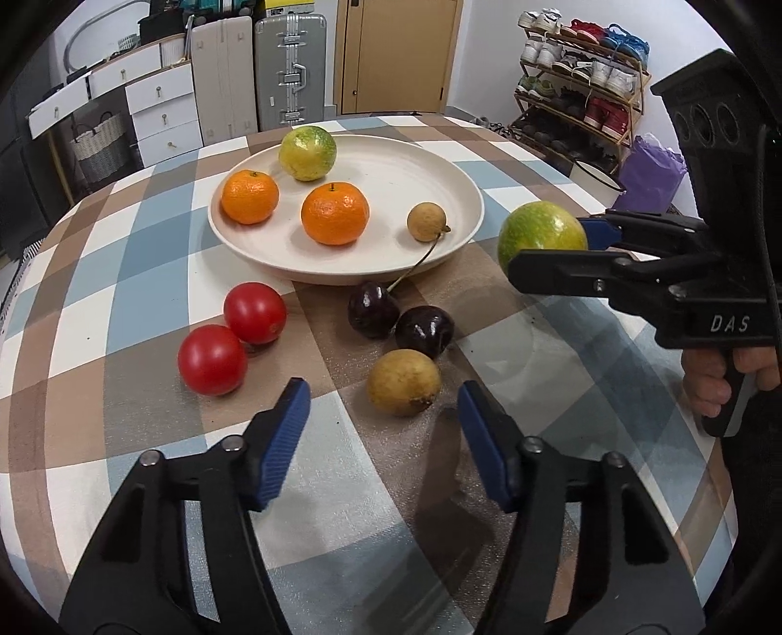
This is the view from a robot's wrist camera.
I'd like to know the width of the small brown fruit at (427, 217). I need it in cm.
About 3.3cm
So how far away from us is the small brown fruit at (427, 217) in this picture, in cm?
About 23.2cm
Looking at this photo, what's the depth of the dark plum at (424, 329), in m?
About 0.169m
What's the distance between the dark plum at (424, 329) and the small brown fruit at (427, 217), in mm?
About 107mm
